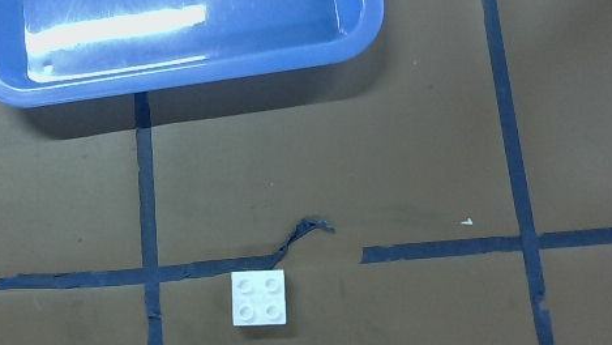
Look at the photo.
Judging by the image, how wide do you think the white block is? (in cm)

3.1 cm

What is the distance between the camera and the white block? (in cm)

36.2 cm

